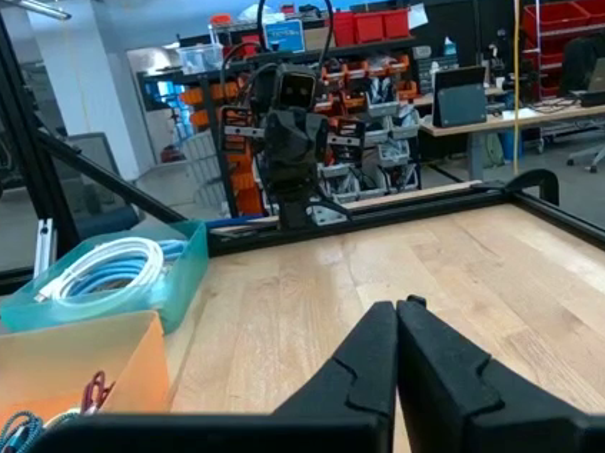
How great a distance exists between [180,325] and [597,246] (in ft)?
1.69

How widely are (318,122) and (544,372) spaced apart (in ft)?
1.21

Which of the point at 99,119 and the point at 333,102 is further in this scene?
the point at 99,119

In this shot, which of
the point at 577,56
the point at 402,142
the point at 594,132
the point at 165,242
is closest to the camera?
the point at 165,242

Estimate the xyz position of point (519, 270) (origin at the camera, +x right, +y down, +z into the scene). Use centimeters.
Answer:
(25.5, 5.2, 51.6)

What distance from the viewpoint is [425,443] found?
7.5 centimetres

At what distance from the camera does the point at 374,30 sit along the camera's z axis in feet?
8.00

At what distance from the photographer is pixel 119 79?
5.00m

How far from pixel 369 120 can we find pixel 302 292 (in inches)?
76.16

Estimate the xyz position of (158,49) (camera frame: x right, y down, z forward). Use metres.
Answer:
(-1.474, -1.827, 4.950)

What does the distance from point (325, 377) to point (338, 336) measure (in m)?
0.40

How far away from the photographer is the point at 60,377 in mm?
463

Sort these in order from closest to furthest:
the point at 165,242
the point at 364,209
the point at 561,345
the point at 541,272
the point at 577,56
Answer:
the point at 561,345 < the point at 541,272 < the point at 165,242 < the point at 364,209 < the point at 577,56

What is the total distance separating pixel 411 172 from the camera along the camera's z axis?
7.870 feet

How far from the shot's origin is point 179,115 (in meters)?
3.22

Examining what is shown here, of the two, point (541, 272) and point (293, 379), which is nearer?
point (293, 379)

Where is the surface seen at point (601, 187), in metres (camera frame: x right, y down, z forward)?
(2.336, -0.305, 3.383)

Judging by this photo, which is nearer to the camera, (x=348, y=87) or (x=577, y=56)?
(x=348, y=87)

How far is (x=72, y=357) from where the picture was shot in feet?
1.51

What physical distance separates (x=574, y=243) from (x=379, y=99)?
1.95 meters

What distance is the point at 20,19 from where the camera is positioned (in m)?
4.81

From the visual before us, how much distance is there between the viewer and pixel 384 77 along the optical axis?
2397mm

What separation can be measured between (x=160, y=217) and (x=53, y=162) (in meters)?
0.18
